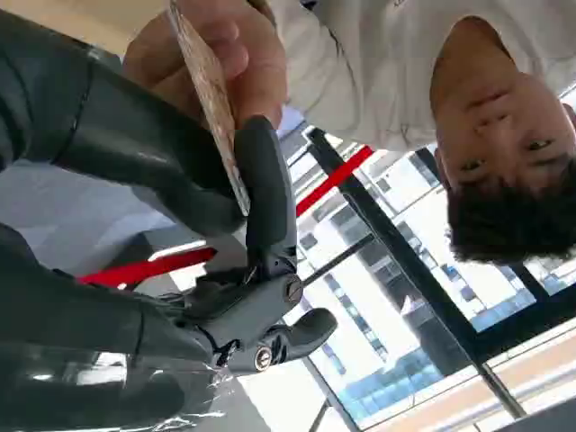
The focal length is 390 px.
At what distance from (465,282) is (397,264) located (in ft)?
1.83

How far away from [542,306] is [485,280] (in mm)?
444

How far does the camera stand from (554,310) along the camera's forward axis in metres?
2.77

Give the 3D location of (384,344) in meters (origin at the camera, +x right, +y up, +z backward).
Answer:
(0.873, -1.168, -3.586)

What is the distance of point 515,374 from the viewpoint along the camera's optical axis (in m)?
3.03

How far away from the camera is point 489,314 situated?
3139 mm

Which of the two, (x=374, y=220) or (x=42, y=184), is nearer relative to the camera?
(x=42, y=184)

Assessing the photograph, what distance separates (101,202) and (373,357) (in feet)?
8.88

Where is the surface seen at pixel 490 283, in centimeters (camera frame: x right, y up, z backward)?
(160.4, -54.3, -318.7)

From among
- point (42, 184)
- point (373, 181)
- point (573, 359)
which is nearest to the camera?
point (42, 184)

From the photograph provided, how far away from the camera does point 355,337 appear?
369.0cm

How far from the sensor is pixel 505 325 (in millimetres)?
2999

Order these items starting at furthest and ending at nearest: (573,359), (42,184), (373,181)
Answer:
(373,181) → (573,359) → (42,184)

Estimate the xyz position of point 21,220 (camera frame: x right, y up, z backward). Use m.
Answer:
(-1.438, -0.026, -1.998)

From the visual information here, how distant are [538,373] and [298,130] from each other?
2714 mm

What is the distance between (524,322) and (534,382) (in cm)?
48.5

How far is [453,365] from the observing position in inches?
131.99

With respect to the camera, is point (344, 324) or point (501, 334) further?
point (344, 324)

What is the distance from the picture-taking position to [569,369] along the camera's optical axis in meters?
2.91

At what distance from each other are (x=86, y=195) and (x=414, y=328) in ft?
9.35

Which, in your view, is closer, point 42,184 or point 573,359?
point 42,184

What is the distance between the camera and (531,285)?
9.595ft

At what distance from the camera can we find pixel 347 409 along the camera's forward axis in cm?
368.7
